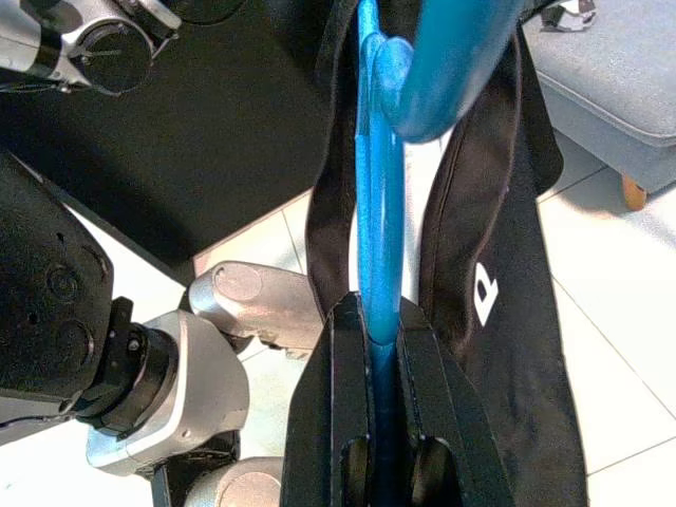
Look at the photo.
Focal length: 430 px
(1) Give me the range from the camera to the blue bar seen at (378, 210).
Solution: 2.9 inches, roughly.
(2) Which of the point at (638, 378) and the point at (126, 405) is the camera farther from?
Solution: That's the point at (638, 378).
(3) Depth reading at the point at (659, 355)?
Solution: The depth is 30.6 inches.
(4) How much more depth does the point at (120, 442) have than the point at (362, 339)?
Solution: The gap is 8.6 inches.
